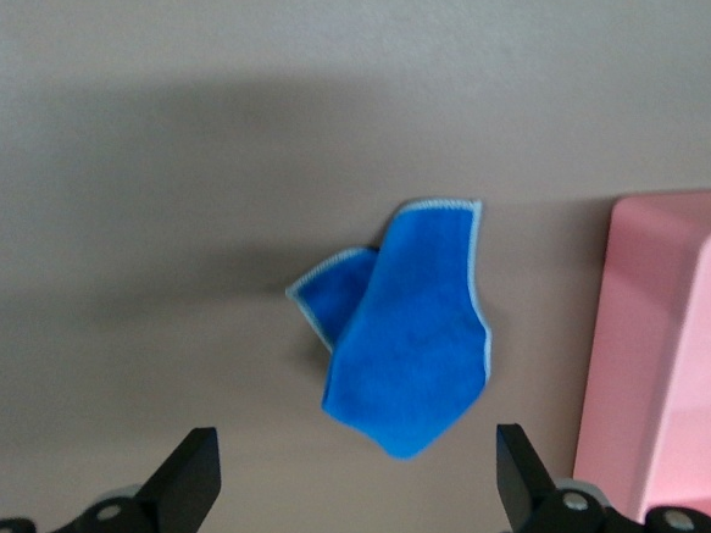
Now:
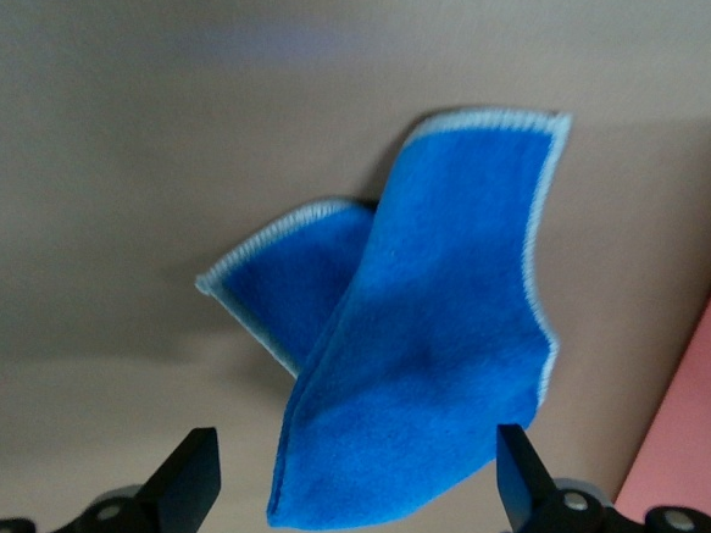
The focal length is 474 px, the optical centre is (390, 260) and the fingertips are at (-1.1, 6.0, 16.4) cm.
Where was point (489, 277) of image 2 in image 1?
[448, 292]
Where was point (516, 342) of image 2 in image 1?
[463, 327]
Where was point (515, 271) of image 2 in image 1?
[464, 289]
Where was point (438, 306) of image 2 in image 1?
[417, 307]
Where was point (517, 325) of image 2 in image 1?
[465, 319]
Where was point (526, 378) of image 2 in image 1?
[472, 352]
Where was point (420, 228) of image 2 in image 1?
[403, 261]
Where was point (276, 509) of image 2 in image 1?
[325, 402]
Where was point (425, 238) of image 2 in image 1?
[406, 266]
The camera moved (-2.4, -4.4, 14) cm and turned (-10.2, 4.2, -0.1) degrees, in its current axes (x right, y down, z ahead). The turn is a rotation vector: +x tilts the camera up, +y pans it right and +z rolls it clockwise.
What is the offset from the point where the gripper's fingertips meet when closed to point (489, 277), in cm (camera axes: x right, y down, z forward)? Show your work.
Same point in image 1: (448, 292)
Lens distortion: small
With the camera's turn undone = (448, 292) rotated by (10.2, -4.2, 0.1) degrees = (413, 207)
Parallax in x = 413 - 489 = -76 px
Pixels from centre = 413 - 390 = 23 px
Depth = (focal length * move right - pixels from centre * move ahead) / parallax = (474 * (-2.4) - 23 * 14) / (-76) = (-1137.6 - 322) / (-76) = -1459.6 / (-76) = 19.2 cm
Right of the camera = (x - centre x) * depth / focal length = (489 - 390) * 19.2 / 474 = 4.0 cm
Down from the camera = (y - centre y) * depth / focal length = (277 - 260) * 19.2 / 474 = 0.7 cm
From the fingertips = (right, down, depth) - fingertips = (4.0, 0.7, 19.2) - (-1.1, 6.0, 16.4) = (5.1, -5.3, 2.8) cm
Between the fingers? no
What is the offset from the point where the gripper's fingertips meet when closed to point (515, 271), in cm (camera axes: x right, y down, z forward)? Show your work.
Same point in image 1: (464, 289)
Lens distortion: small
With the camera's turn undone = (464, 289) rotated by (10.2, -4.2, 0.1) degrees = (429, 205)
Parallax in x = 429 - 515 = -86 px
Pixels from centre = 429 - 390 = 39 px
Depth = (focal length * move right - pixels from centre * move ahead) / parallax = (474 * (-2.4) - 39 * 14) / (-86) = (-1137.6 - 546) / (-86) = -1683.6 / (-86) = 19.6 cm
Right of the camera = (x - centre x) * depth / focal length = (515 - 390) * 19.6 / 474 = 5.2 cm
Down from the camera = (y - centre y) * depth / focal length = (271 - 260) * 19.6 / 474 = 0.5 cm
From the fingertips = (right, down, depth) - fingertips = (5.2, 0.5, 19.6) - (-1.1, 6.0, 16.4) = (6.3, -5.5, 3.2) cm
Between the fingers? no
